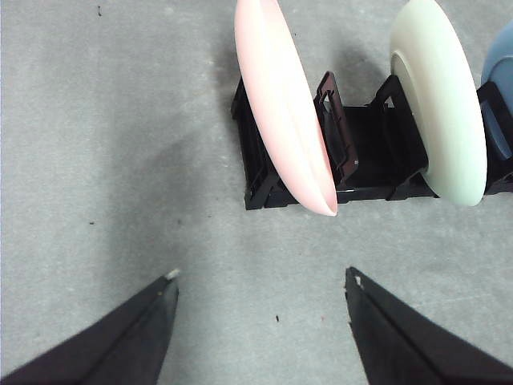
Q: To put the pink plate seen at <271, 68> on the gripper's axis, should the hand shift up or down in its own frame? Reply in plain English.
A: Move the gripper up.
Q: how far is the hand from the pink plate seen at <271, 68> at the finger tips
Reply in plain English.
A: About 14.7 cm.
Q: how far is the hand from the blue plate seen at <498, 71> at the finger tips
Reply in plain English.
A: About 42.0 cm.
